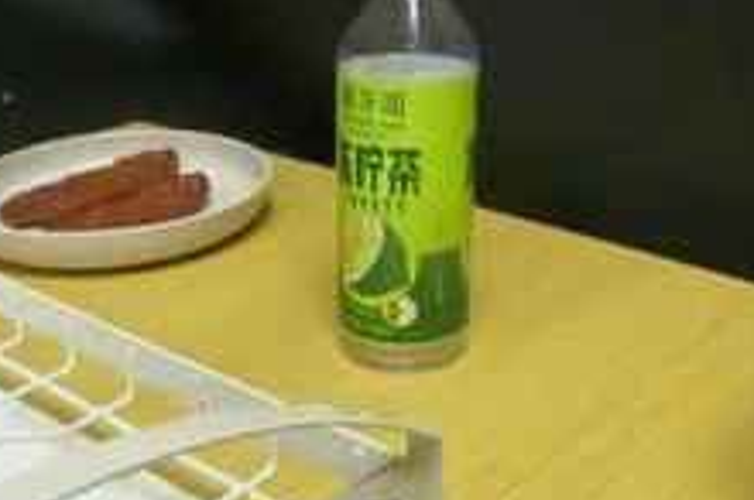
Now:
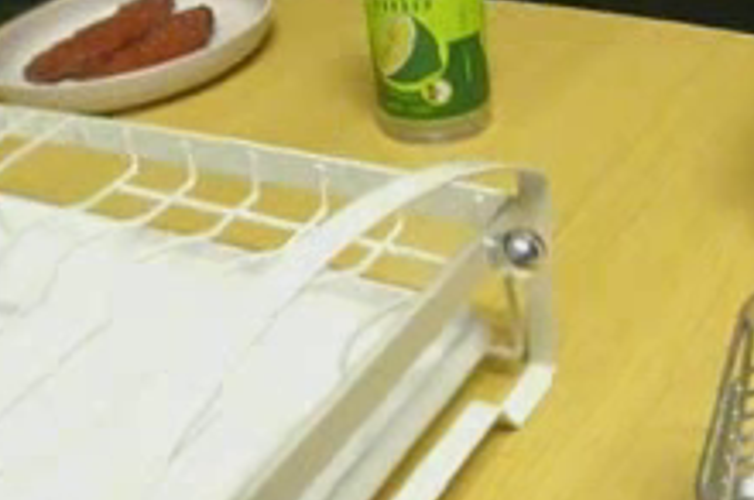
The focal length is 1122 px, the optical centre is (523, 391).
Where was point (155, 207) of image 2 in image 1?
[25, 385]
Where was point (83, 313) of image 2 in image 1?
out of view
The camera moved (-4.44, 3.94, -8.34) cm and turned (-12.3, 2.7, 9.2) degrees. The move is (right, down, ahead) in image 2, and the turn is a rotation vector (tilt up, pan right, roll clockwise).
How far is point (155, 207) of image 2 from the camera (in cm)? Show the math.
In image 1: (25, 385)
Lens distortion: too large to triangulate
Depth ≈ 49.8 cm
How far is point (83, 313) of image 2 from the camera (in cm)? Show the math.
In image 1: out of view, so can't triangulate
Depth ≈ 43.8 cm
